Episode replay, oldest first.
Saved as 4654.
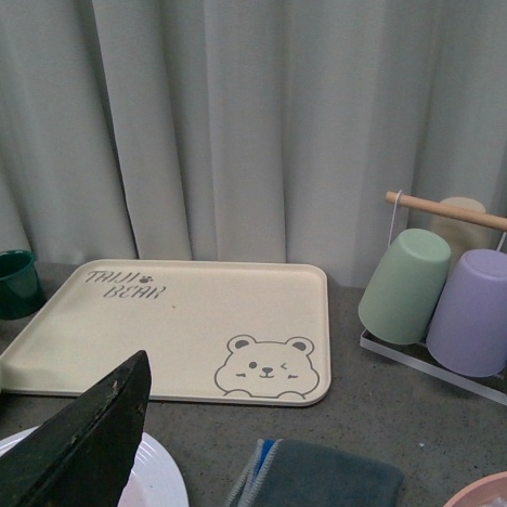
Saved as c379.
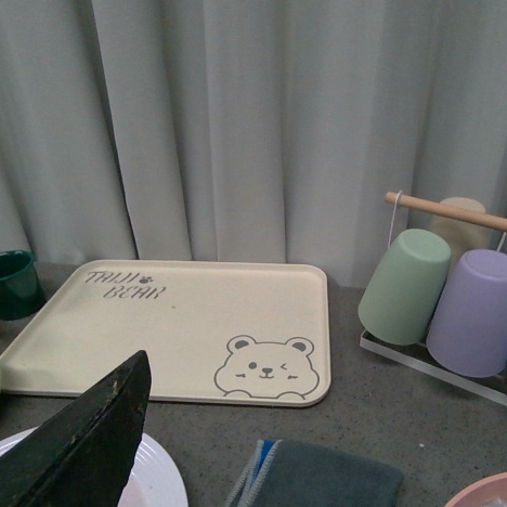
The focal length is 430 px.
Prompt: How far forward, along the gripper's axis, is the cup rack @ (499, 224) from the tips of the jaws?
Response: Around 33.6 cm forward.

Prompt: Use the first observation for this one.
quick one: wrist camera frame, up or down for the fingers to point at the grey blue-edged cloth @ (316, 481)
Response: Needs to go down.

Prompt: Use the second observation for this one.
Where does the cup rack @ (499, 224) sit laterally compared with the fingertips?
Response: Roughly 21.8 cm right.

